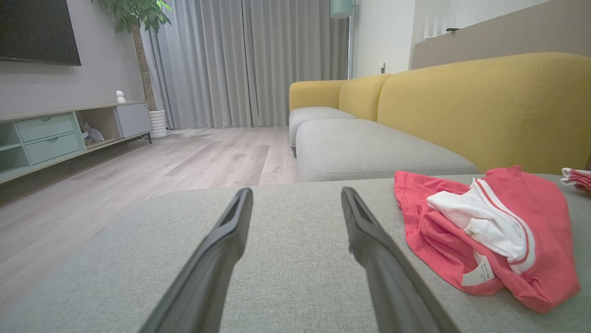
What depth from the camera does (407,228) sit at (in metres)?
0.302

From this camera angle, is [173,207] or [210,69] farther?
[210,69]

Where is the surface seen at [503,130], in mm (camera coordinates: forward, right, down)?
(665, 638, -141)

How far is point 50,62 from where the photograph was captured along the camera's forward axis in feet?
5.646

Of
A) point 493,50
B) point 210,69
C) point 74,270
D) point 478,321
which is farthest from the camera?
point 210,69

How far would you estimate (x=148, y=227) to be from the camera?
1.171 feet

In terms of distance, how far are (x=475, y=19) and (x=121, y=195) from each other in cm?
248.8

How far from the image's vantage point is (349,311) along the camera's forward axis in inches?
8.11

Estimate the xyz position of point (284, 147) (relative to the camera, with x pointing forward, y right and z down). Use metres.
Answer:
(2.364, -0.117, -0.302)

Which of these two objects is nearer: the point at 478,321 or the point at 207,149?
the point at 478,321

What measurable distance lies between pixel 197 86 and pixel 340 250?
3.917 m

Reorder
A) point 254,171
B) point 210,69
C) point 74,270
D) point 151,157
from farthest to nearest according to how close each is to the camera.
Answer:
point 210,69
point 151,157
point 254,171
point 74,270

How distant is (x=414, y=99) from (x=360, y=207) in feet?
4.230

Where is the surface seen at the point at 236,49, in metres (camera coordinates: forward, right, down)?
(3.357, -0.891, -1.904)

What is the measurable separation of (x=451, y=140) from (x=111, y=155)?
2834 mm

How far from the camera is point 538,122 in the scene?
60.1 cm

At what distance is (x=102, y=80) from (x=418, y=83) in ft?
10.007

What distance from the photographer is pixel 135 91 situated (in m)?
2.896

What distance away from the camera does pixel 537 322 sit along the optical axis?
7.29 inches

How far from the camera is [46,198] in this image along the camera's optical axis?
1.336 metres

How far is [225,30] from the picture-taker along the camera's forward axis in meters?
3.268

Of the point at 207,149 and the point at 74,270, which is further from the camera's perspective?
the point at 207,149

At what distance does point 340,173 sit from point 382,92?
3.769 feet
